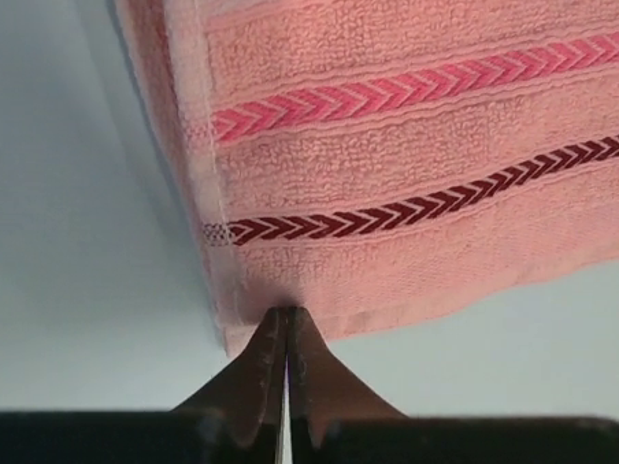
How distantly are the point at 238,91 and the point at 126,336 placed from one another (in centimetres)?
7.6

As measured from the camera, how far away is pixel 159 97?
117 millimetres

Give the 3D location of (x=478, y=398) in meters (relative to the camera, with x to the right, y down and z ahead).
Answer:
(0.067, 0.067, 0.212)

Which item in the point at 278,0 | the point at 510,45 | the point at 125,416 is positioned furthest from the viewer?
the point at 510,45

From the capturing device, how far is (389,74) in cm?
12.6

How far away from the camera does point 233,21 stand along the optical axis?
0.359 feet

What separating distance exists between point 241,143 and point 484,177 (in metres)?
0.067

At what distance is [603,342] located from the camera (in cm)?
22.0

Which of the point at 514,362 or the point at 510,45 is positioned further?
the point at 514,362

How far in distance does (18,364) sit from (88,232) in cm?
4.5

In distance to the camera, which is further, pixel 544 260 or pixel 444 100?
pixel 544 260

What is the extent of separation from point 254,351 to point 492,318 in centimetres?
11.4

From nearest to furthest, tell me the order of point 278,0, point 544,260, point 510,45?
point 278,0
point 510,45
point 544,260

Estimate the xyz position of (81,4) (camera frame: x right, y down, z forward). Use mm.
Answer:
(-46, -46, 108)

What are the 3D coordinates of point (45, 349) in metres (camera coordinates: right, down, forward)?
(-0.072, 0.032, 0.141)

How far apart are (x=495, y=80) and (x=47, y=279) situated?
12.3 cm

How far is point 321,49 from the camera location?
0.119 m

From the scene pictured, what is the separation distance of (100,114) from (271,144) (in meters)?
0.039

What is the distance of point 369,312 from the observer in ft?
0.541

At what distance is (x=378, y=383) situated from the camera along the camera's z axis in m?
0.188

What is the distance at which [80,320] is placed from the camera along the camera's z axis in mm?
140

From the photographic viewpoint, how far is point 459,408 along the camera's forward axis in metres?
0.209
